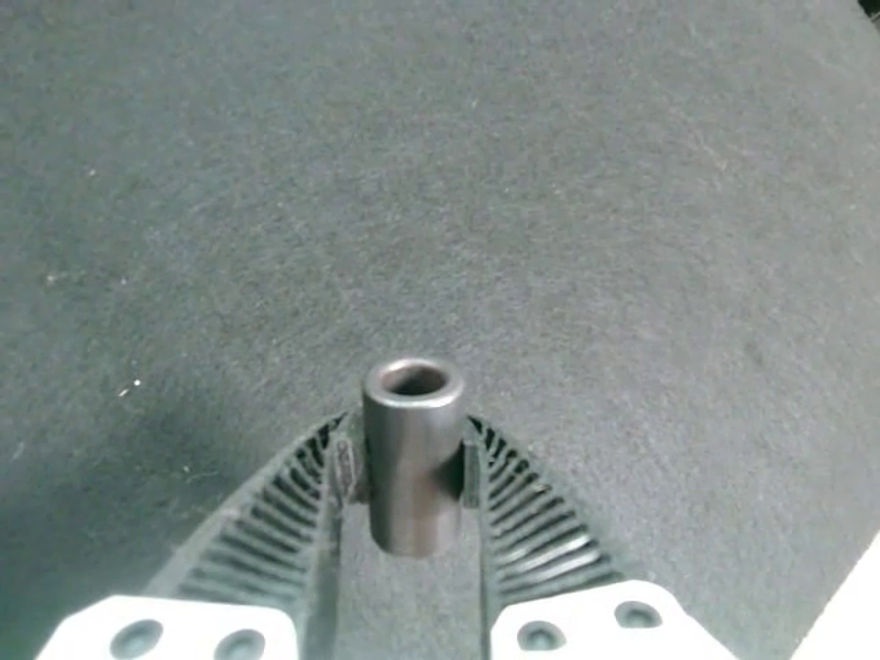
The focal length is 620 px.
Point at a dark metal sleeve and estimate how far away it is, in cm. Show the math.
Location: (407, 468)
Endpoints: (413, 358), (413, 556)
Size in pixels = 556 - 358 = 198 px
Real size: about 4.1 cm
Distance = focal length * real size / size in pixels = 620 * 4.1 / 198 = 12.8 cm
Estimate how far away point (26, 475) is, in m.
0.14
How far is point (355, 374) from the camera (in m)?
0.18
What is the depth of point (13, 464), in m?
0.14
